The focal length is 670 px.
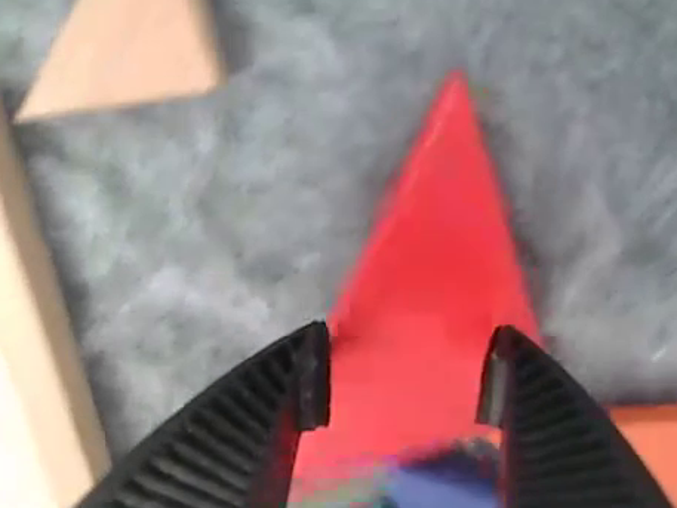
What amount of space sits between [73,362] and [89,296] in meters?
0.014

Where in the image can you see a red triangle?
(425, 258)

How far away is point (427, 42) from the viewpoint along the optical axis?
112mm

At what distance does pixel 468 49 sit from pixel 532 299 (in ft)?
0.164

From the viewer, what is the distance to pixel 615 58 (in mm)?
111

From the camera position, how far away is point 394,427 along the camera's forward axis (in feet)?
0.465

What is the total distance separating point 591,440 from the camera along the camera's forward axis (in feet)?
0.308

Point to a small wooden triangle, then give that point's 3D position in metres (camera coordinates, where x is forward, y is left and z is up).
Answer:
(129, 27), at (0.106, 0.033, 0.035)

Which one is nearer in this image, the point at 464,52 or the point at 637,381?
the point at 464,52

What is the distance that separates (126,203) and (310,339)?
45 millimetres

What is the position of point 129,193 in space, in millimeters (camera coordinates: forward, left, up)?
(127, 39, 11)

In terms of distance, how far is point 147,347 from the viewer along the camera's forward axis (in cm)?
14.1

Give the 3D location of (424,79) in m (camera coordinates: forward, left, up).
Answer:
(0.115, -0.015, 0.030)

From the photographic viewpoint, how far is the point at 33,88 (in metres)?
0.120

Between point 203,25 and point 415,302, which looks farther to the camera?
point 415,302

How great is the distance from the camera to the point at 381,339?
133 millimetres

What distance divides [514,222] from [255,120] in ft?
0.168

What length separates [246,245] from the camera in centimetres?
13.0
